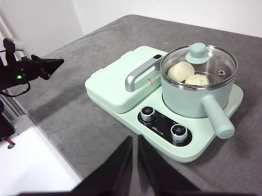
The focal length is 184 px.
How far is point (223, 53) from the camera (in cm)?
40.1
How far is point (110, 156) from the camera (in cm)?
9.2
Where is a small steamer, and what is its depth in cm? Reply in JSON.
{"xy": [191, 95], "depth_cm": 36.1}
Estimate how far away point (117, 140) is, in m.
0.461
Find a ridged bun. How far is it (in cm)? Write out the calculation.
Pixel: (196, 79)
Edge pixels: (186, 79), (208, 79)
Span in the image = 208 - 186 = 22 px
Real span: about 4.6 cm
Distance from the camera = focal length * real span / span in the image = 184 * 4.6 / 22 = 38.5 cm
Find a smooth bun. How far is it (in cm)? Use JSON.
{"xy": [180, 71], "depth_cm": 42.8}
